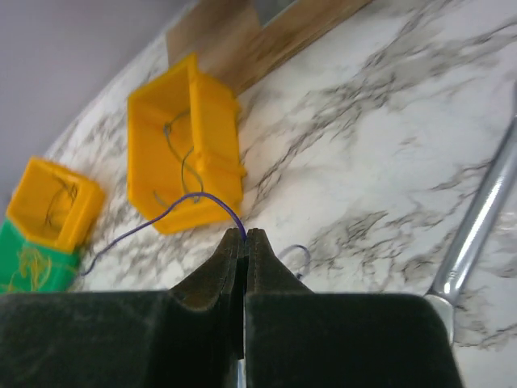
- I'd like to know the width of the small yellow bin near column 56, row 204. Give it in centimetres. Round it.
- 13 cm.
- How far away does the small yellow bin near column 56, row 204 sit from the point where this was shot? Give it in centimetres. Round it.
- 62 cm.
